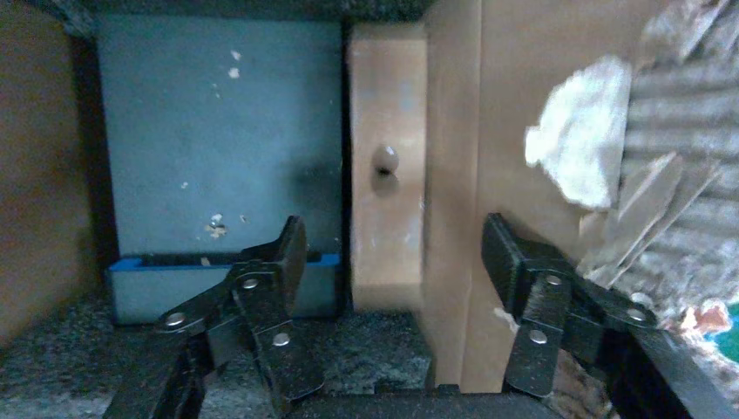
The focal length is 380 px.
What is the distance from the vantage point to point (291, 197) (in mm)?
258

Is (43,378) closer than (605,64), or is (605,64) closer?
(605,64)

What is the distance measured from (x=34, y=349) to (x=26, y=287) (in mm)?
42

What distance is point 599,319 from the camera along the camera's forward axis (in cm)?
9.7

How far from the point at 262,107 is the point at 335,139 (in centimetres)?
5.0

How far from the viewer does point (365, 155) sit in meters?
0.249

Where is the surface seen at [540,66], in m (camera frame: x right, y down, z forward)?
(0.062, -0.054, 0.139)

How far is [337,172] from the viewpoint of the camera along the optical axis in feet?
0.850

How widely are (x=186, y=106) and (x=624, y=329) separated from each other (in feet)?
0.823

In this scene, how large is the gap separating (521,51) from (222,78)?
0.586 feet

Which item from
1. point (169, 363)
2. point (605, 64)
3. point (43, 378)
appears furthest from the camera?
point (43, 378)

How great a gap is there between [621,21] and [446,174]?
12.2 cm

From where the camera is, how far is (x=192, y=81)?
0.776 ft

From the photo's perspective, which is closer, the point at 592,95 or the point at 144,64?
the point at 592,95

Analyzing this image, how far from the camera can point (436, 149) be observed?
0.771 feet

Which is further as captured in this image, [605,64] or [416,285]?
[416,285]

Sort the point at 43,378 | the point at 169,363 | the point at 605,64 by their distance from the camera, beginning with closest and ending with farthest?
the point at 169,363
the point at 605,64
the point at 43,378

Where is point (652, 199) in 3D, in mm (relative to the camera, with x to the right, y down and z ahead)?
(77, -4, 103)

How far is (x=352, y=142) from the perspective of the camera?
248 millimetres

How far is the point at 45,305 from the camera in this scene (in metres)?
0.251

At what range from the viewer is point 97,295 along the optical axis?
11.01 inches

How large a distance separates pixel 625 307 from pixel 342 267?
0.192 meters

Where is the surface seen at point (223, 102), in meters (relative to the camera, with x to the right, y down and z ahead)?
(-0.094, -0.071, 0.241)
